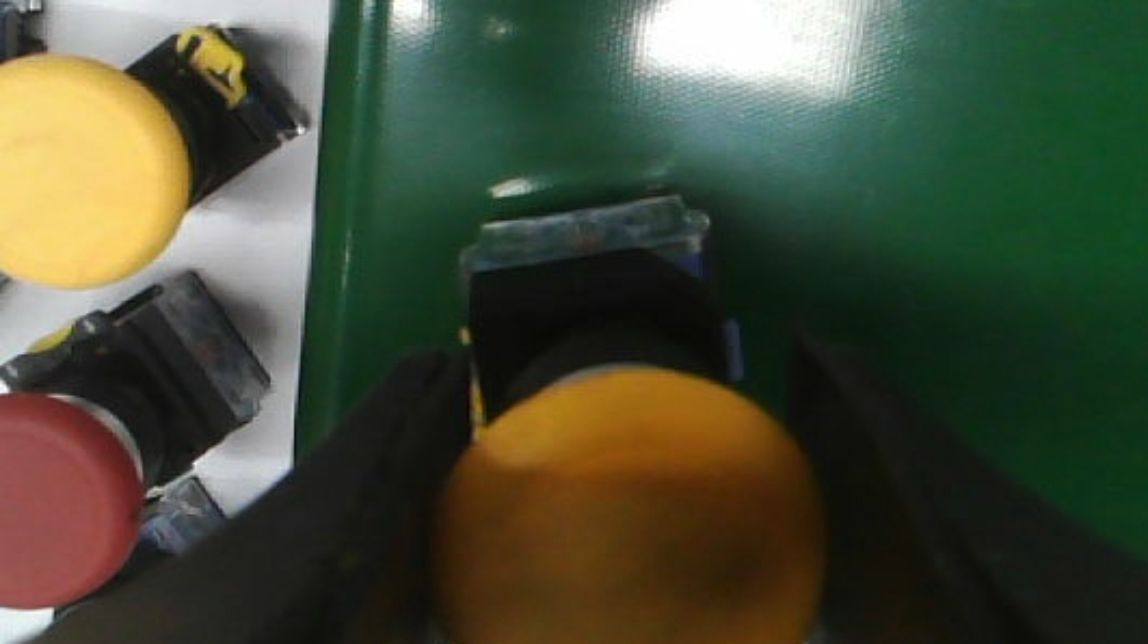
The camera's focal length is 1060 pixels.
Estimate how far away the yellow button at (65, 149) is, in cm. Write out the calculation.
Physical size ≈ 3.7 cm
Endpoints: (65, 57), (65, 286)
Size in the image = 286 - 57 = 229 px
Distance = focal length × physical size / size in the image = 1060 × 3.7 / 229 = 17.1 cm
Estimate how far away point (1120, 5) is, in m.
0.174
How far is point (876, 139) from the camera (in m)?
0.177
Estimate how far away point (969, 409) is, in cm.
18.6
